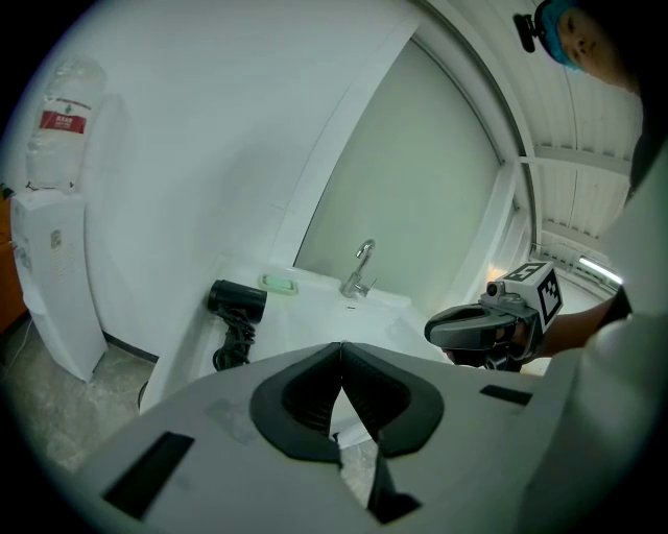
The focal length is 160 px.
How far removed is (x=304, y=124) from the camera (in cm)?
41.5

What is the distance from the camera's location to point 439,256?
114.4 cm

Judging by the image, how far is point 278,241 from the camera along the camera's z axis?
1.762ft

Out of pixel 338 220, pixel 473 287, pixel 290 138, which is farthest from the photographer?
pixel 473 287

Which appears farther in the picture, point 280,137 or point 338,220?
point 338,220

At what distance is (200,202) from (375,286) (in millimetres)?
954

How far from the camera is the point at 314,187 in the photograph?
509mm

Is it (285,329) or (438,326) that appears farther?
(285,329)

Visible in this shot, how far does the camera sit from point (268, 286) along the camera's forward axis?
466 mm

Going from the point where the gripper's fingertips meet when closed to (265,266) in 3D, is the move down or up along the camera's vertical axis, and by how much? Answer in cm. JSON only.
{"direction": "up", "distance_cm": 5.3}

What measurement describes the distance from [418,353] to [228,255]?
2.774 ft

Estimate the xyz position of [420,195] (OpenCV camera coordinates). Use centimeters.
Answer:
(52.3, -43.9, 85.6)

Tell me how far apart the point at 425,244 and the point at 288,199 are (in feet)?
3.14

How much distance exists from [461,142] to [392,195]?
87.0cm

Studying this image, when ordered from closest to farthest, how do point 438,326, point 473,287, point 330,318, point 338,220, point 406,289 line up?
point 438,326 < point 330,318 < point 338,220 < point 406,289 < point 473,287

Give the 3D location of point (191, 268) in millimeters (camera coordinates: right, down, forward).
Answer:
(-519, 8, 453)

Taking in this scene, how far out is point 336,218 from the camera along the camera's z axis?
726 mm

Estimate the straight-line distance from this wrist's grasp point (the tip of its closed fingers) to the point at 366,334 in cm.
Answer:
64.2

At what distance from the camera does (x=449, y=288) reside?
55.73 inches

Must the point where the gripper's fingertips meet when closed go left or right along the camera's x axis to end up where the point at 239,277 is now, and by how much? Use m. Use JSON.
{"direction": "left", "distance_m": 0.306}

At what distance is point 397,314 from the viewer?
760mm

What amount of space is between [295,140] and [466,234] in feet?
5.11

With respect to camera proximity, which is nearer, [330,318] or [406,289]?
[330,318]

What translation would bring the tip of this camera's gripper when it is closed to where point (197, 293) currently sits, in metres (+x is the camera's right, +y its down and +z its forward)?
(-0.307, 0.006, 0.166)

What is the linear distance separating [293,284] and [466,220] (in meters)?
1.51

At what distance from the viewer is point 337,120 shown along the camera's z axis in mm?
439

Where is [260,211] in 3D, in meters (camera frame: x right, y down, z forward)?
(-0.249, -0.184, 0.479)
